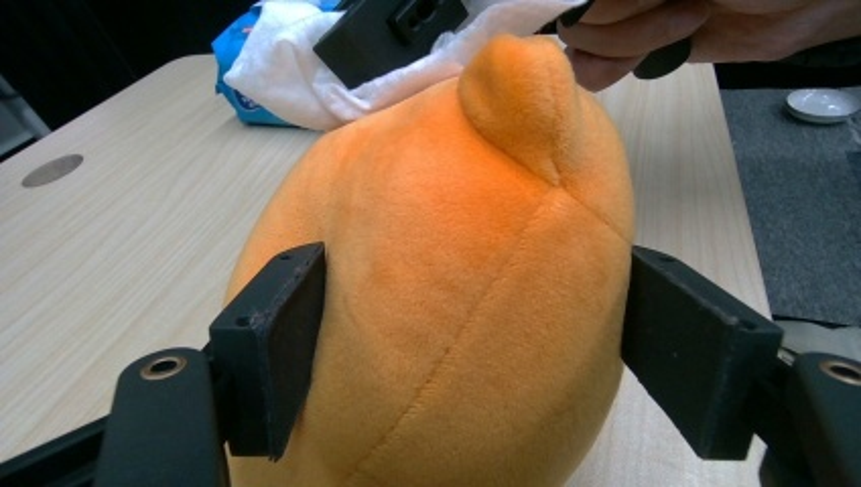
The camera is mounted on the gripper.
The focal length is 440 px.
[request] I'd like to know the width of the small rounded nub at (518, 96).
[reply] 22mm.
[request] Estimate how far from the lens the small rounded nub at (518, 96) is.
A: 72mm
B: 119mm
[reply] A
